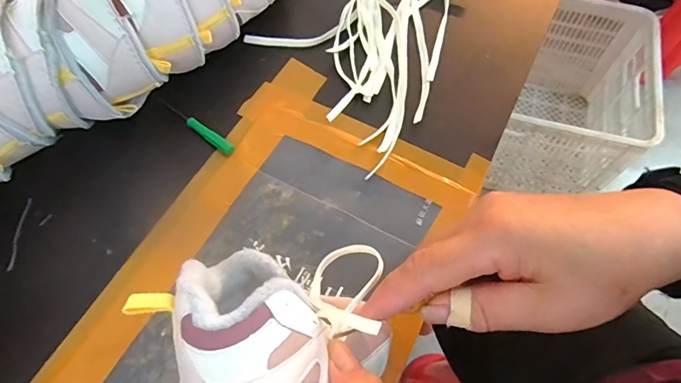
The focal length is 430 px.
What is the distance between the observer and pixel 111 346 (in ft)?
0.93

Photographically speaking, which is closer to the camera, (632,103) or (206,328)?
(206,328)

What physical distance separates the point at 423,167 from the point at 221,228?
0.539 ft

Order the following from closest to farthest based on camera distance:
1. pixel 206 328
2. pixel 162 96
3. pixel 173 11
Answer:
pixel 206 328 → pixel 173 11 → pixel 162 96

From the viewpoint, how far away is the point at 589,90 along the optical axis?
4.164 feet

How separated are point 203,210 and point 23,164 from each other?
6.07 inches

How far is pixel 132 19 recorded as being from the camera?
315 millimetres

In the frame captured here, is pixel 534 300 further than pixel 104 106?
No

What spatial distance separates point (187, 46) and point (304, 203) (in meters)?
0.16

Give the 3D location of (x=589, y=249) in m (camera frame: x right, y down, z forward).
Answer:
(0.113, 0.026, 0.193)

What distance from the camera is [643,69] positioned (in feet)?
3.19

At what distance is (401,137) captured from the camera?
35.3 cm

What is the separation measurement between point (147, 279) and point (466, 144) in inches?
10.45

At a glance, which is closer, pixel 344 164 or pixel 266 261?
pixel 266 261

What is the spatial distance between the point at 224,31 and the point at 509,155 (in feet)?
3.25

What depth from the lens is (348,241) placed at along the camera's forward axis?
0.31 m

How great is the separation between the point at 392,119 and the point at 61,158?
278mm

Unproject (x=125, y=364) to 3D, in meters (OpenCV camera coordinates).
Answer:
(-0.141, 0.114, 0.280)

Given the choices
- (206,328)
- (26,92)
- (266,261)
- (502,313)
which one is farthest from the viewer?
(26,92)

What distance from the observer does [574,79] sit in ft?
4.14

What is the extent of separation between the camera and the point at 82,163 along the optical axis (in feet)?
1.19

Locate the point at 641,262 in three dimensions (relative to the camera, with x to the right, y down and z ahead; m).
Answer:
(0.135, 0.032, 0.191)

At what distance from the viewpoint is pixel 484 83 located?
0.38m
